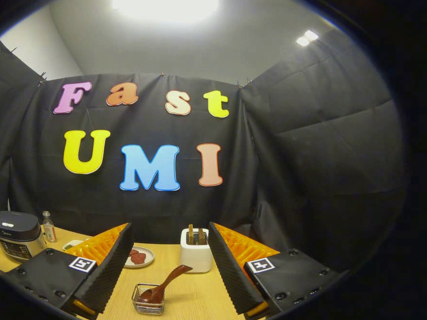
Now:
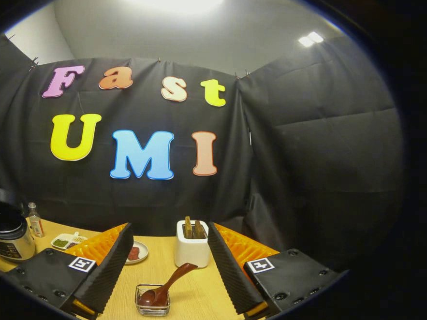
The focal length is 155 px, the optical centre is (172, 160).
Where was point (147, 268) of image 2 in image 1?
[152, 271]
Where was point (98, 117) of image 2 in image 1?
[107, 133]
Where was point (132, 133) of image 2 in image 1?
[139, 147]
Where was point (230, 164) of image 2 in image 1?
[236, 174]
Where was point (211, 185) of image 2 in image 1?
[217, 195]
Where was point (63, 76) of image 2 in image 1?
[72, 92]
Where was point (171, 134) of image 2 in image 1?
[176, 148]
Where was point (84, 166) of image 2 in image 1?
[95, 179]
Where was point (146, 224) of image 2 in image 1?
[154, 232]
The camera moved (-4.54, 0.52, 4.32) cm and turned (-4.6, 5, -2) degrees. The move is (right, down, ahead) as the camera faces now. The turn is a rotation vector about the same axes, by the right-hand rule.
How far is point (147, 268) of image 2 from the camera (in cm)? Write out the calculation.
In image 1: (152, 271)
Lens distortion: too large to triangulate
Depth ≈ 44.2 cm
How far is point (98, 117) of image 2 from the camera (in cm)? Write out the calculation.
In image 1: (107, 133)
Lens distortion: too large to triangulate
Depth ≈ 85.4 cm
